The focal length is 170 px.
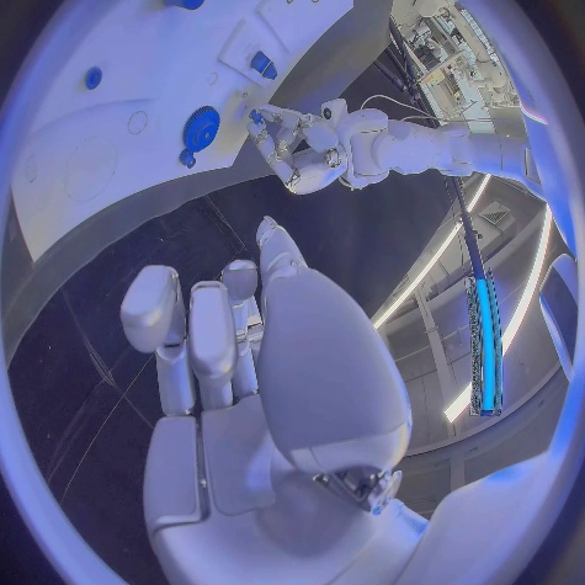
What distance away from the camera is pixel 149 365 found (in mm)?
481

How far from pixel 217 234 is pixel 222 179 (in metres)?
0.529

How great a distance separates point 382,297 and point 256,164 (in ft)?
3.353

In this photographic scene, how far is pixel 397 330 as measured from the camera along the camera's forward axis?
269.8 centimetres

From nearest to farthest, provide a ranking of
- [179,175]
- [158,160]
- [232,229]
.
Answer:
[158,160]
[179,175]
[232,229]

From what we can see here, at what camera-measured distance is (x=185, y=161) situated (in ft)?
0.620

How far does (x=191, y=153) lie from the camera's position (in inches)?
7.46

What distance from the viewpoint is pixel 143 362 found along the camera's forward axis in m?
0.469

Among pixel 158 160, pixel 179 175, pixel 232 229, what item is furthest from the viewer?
pixel 232 229

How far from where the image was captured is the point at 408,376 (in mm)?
2296

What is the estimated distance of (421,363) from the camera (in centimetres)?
216.3

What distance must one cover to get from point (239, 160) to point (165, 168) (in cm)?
22.4

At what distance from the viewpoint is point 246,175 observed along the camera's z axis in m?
0.463

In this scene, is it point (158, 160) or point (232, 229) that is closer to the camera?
point (158, 160)

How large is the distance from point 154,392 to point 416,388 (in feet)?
10.442

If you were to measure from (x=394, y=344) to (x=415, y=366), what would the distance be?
1.701 ft

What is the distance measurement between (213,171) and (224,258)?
22.69 inches

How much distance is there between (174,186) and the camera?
0.224 meters

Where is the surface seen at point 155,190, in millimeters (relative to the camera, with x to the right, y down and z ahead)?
(-214, -129, 188)

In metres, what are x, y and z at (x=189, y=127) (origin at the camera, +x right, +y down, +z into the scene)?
(-0.137, -0.177, 0.153)

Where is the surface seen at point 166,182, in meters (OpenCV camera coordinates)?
(-0.204, -0.144, 0.201)
